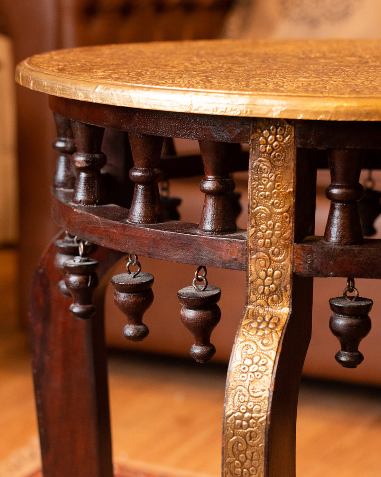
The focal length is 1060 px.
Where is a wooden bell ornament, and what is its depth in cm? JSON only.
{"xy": [200, 315], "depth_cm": 69.9}
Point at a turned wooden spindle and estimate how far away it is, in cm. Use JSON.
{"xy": [344, 197], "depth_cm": 65.8}
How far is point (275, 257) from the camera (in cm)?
67.3
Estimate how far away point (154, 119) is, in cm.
67.8
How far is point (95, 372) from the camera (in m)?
0.928
